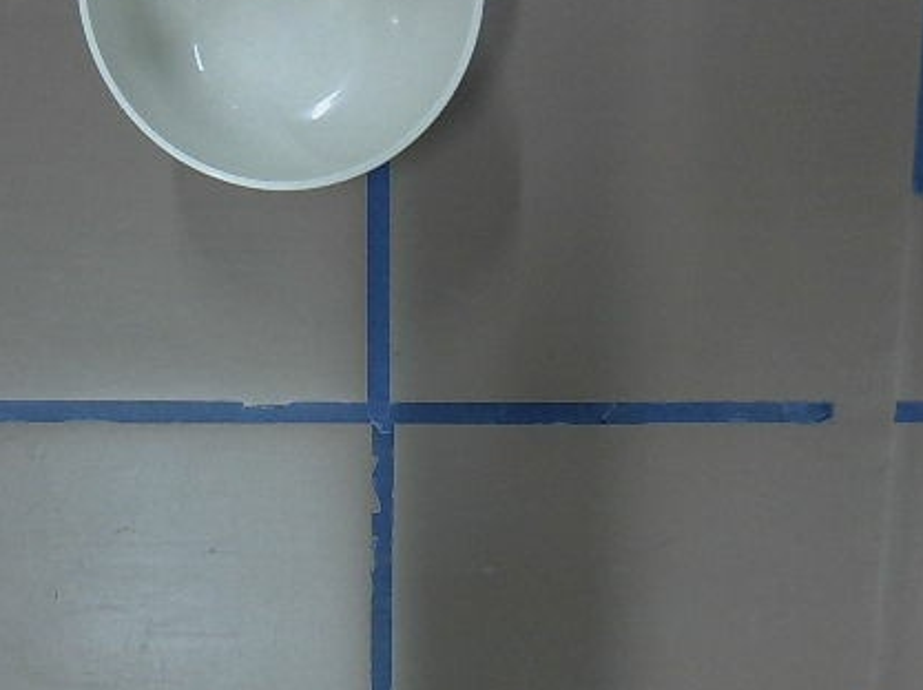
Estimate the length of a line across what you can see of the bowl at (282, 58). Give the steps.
True span ≈ 13.9 cm
Opposite edges: (96, 60), (468, 60)
Apparent span = 468 - 96 = 372 px
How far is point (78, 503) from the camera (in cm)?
47.4
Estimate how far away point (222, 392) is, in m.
0.468
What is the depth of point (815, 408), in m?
0.472
